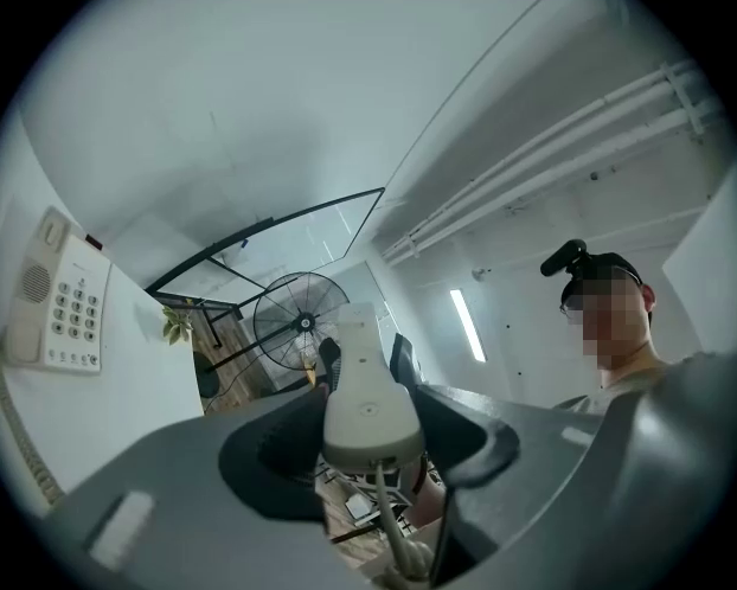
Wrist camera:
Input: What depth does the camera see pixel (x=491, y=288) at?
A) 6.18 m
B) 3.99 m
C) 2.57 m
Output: C)
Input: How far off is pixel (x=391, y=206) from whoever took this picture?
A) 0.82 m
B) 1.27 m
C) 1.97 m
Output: C)
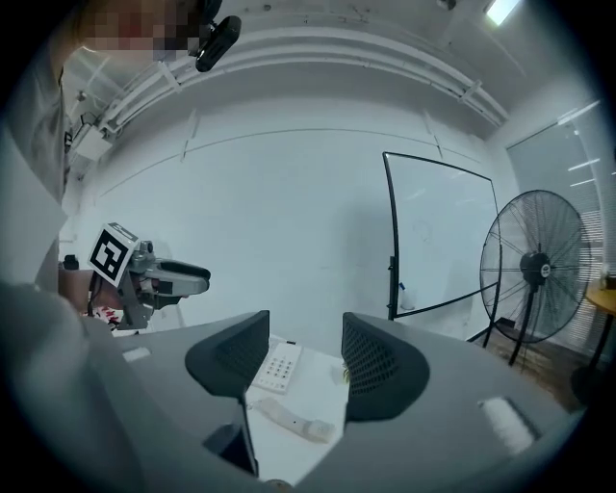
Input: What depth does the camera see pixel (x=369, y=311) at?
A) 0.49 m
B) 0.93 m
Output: B)
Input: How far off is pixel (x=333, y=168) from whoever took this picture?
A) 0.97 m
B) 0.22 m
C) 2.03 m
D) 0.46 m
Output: A)
